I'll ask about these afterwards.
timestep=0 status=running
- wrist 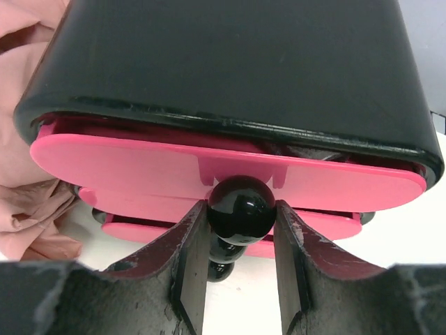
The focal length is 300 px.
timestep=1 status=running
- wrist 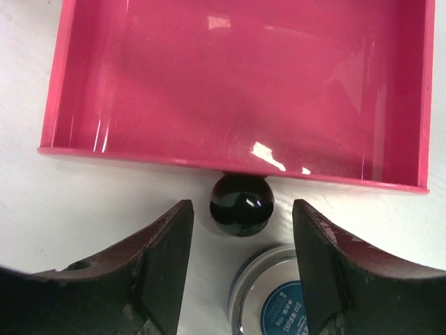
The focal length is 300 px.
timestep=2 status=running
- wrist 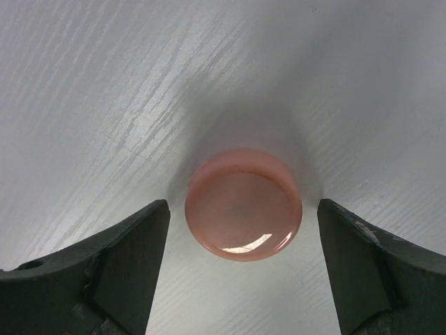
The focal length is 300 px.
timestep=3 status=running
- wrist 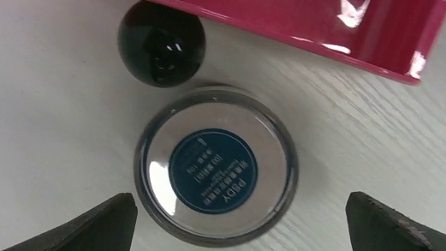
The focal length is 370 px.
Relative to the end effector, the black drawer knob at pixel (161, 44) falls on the left.
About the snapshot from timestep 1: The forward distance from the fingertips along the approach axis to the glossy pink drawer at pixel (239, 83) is 6.6 cm.
